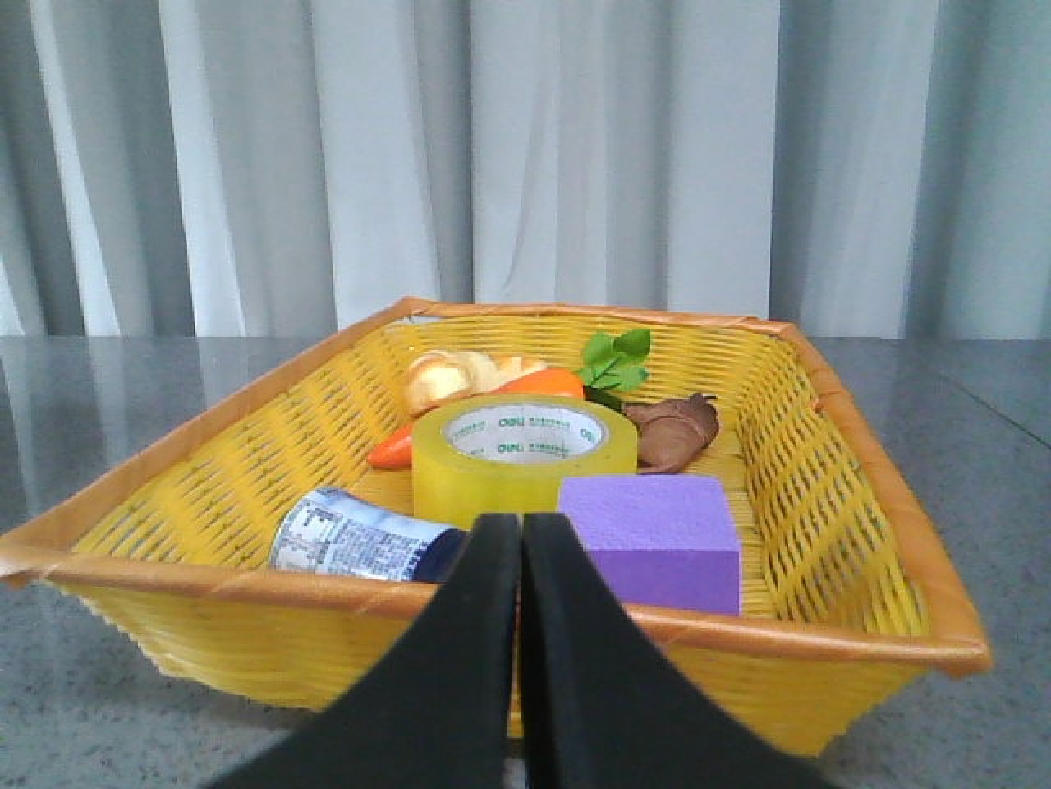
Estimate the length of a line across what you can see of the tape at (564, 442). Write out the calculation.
Physical span ≈ 10.1 cm
Edge pixels: (415, 466), (636, 453)
Span in the image = sqrt((636 - 415)^2 + (466 - 453)^2) = 221 px
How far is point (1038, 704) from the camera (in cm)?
29.3
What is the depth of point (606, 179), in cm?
71.2
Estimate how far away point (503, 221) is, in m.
0.732
